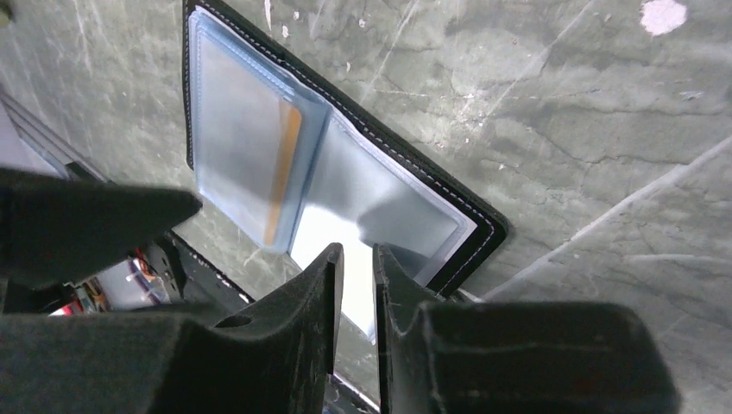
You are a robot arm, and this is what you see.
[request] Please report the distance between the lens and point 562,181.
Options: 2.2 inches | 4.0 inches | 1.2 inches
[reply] 4.0 inches
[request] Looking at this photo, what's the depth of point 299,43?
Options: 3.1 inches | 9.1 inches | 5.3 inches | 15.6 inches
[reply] 5.3 inches
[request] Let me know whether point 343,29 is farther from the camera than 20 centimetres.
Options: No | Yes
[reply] No
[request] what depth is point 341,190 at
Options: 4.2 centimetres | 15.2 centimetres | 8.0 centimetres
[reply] 15.2 centimetres
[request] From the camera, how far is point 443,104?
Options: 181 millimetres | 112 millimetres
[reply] 112 millimetres
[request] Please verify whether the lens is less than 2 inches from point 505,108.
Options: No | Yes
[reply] No
